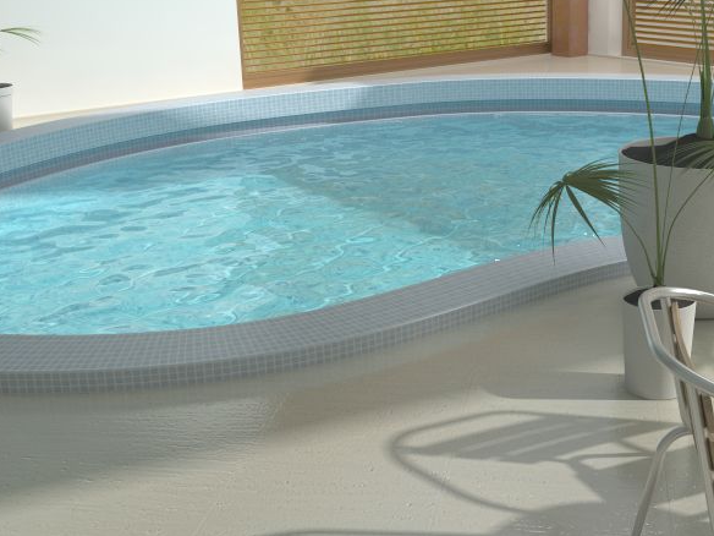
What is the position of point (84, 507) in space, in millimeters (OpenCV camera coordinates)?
(-752, 663, 3135)

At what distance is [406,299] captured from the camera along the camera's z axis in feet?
14.4

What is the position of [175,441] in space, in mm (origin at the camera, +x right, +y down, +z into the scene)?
(-563, 540, 3490)

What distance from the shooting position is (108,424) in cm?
364

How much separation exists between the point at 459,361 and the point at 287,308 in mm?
1578

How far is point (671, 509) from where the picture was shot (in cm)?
290

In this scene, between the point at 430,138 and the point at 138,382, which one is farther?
the point at 430,138

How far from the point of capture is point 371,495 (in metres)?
3.09

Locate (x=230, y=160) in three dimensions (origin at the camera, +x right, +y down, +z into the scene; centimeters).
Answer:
(-100, -86, 876)

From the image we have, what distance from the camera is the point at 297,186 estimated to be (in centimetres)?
782

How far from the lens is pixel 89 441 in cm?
353

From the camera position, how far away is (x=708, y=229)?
3975 mm

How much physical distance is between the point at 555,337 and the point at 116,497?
1.77m

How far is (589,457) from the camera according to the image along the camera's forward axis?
3.22 meters

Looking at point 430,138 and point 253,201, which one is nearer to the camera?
point 253,201

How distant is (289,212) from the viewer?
23.4 feet

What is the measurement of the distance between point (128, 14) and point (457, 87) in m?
3.07

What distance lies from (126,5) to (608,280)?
6.34 meters

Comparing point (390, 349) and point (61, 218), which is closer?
point (390, 349)

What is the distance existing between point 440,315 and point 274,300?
1464mm

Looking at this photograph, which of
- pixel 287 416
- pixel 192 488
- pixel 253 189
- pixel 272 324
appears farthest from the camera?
pixel 253 189

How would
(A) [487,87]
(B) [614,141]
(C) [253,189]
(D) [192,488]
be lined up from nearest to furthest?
(D) [192,488] → (C) [253,189] → (B) [614,141] → (A) [487,87]

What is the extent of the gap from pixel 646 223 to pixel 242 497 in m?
1.92
